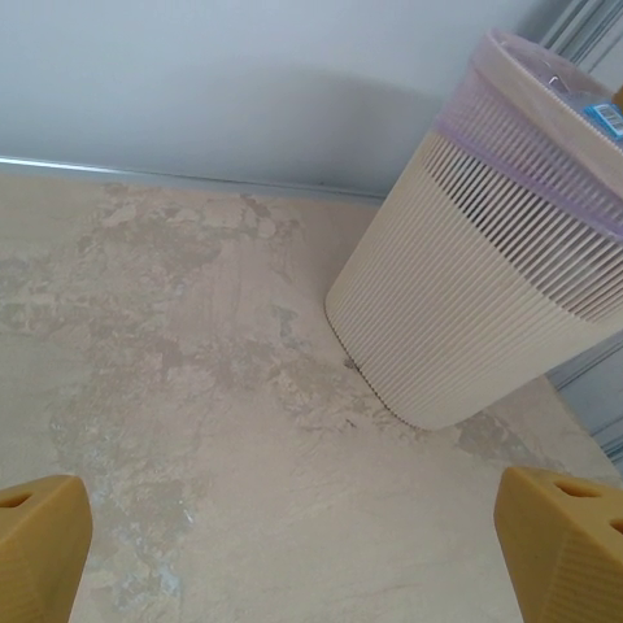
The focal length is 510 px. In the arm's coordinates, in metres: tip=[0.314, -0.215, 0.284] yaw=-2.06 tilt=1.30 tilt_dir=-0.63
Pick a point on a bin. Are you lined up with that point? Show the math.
Bin: pixel (484, 312)
Going straight down, the gripper lands: below the picture
Offset right in the picture ≈ 0.231 m
Offset up in the picture ≈ 0.254 m
Picture right, in the arm's axes = (cos(yaw), sin(yaw)) = (cos(-2.06), sin(-2.06)) = (-0.470, -0.883)
Picture up, in the arm's axes = (-sin(yaw), cos(yaw)) = (0.883, -0.470)
Move = offset right × picture right + offset up × picture up = 0.231 × (-0.470, -0.883) + 0.254 × (0.883, -0.470) = (0.116, -0.323) m
Goal = tip + move = (0.314, -0.215) + (0.116, -0.323) = (0.430, -0.538) m
Length of the move = √(0.116² + (-0.323)²) = 0.343 m
Lined up (within 0.02 m)? 0.343 ≥ 0.02, so no
